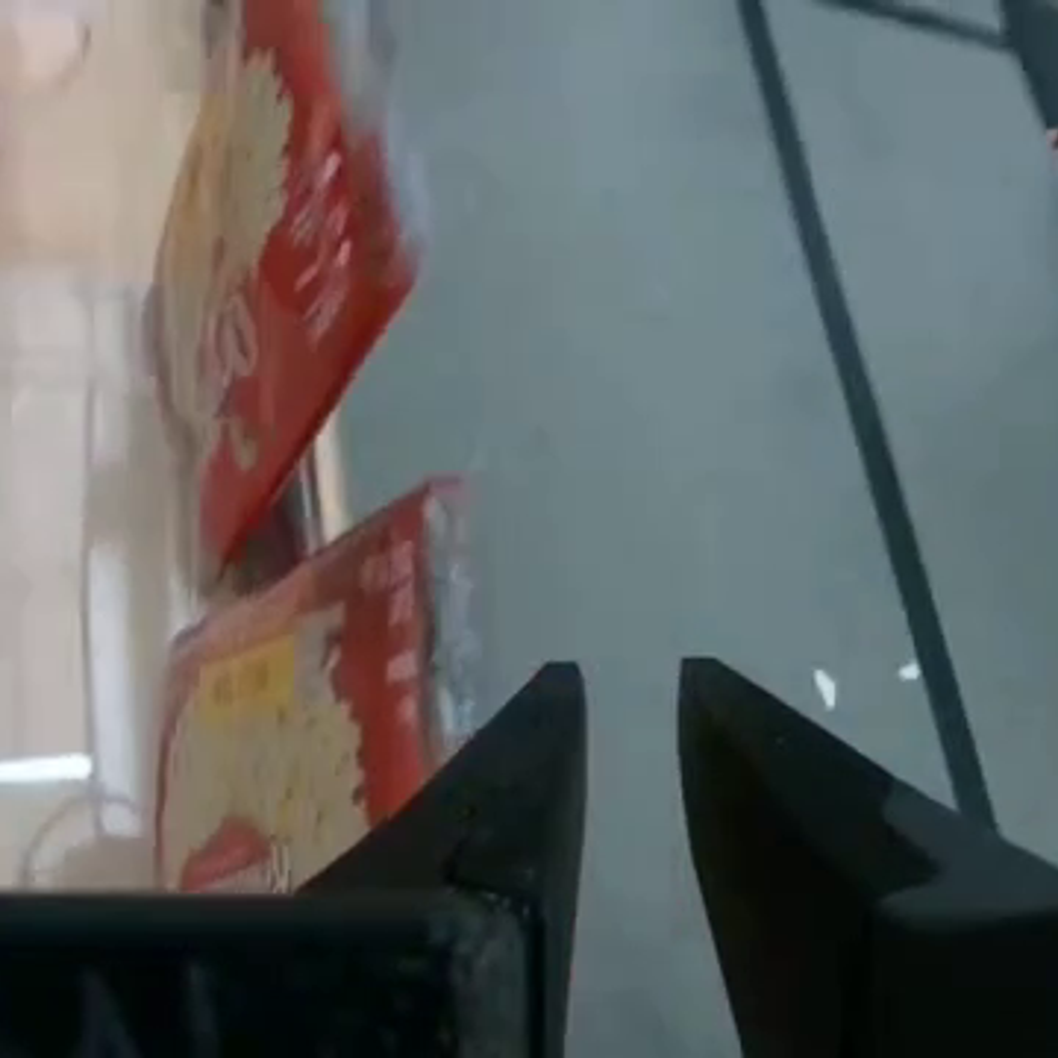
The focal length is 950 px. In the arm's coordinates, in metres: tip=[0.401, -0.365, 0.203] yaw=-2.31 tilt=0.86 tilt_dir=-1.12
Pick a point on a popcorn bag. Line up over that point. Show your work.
Popcorn bag: at (289, 230)
Where the gripper would land: (302, 853)
Error right in the image ≈ -0.039 m
Error up in the image ≈ 0.097 m
Image right, in the arm's axes = (cos(yaw), sin(yaw)) = (cos(-2.31), sin(-2.31)) = (-0.674, -0.739)
Image up, in the arm's axes = (-sin(yaw), cos(yaw)) = (0.739, -0.674)
Move = error right × image right + error up × image up = -0.039 × (-0.674, -0.739) + 0.097 × (0.739, -0.674) = (0.098, -0.037) m
Target = tip + move = (0.401, -0.365) + (0.098, -0.037) = (0.499, -0.402) m
Length of the move = √(0.098² + (-0.037)²) = 0.105 m
Lined up already (within 0.02 m)? 0.105 ≥ 0.02, so no
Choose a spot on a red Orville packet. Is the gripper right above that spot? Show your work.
Red Orville packet: at (315, 680)
Where the gripper would land: (302, 853)
Error right in the image ≈ -0.023 m
Error up in the image ≈ 0.017 m
Image right, in the arm's axes = (cos(yaw), sin(yaw)) = (cos(-2.31), sin(-2.31)) = (-0.674, -0.739)
Image up, in the arm's axes = (-sin(yaw), cos(yaw)) = (0.739, -0.674)
Move = error right × image right + error up × image up = -0.023 × (-0.674, -0.739) + 0.017 × (0.739, -0.674) = (0.028, 0.006) m
Target = tip + move = (0.401, -0.365) + (0.028, 0.006) = (0.429, -0.359) m
Length of the move = √(0.028² + 0.006²) = 0.029 m
Lined up (within 0.02 m)? 0.029 ≥ 0.02, so no
